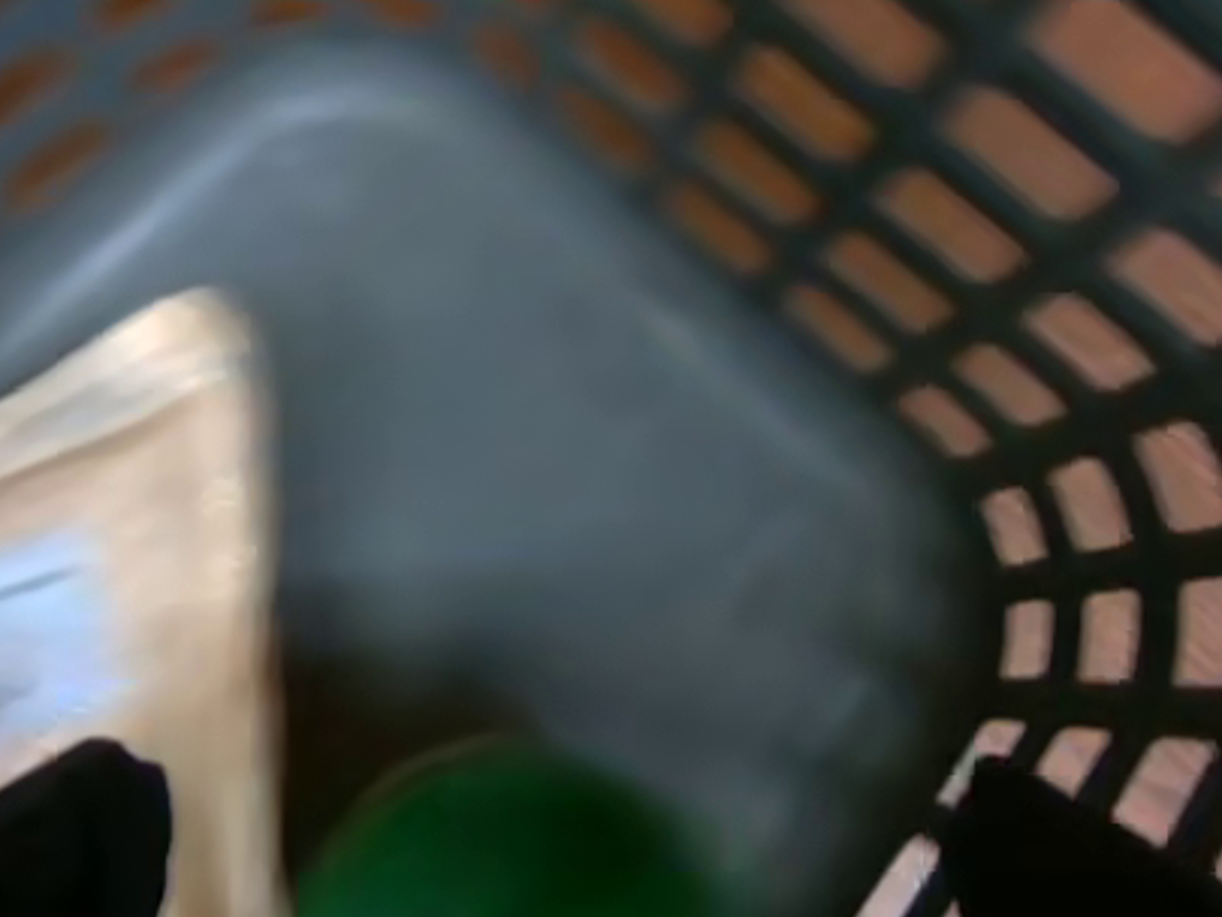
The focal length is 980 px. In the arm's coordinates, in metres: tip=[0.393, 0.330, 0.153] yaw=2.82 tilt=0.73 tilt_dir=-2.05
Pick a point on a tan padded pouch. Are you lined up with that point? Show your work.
Tan padded pouch: pixel (146, 481)
Going straight down, the gripper lands at: (459, 750)
Error right in the image ≈ -0.063 m
Error up in the image ≈ 0.050 m
Image right, in the arm's axes = (cos(yaw), sin(yaw)) = (cos(2.82), sin(2.82)) = (-0.949, 0.316)
Image up, in the arm's axes = (-sin(yaw), cos(yaw)) = (-0.316, -0.949)
Move = error right × image right + error up × image up = -0.063 × (-0.949, 0.316) + 0.050 × (-0.316, -0.949) = (0.044, -0.067) m
Target = tip + move = (0.393, 0.330) + (0.044, -0.067) = (0.437, 0.263) m
Distance to move = √(0.044² + (-0.067)²) = 0.080 m
Lined up (within 0.02 m)? 0.080 ≥ 0.02, so no
